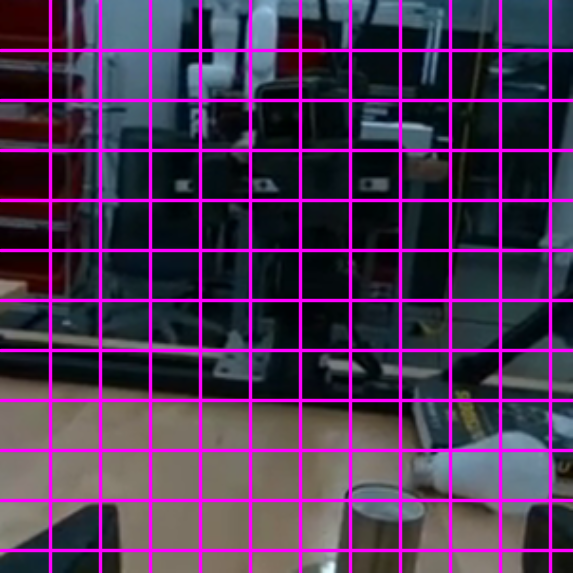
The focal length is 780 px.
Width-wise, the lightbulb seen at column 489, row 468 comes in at 5 cm.
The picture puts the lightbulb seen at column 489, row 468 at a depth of 54 cm.
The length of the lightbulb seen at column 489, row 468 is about 10 cm.
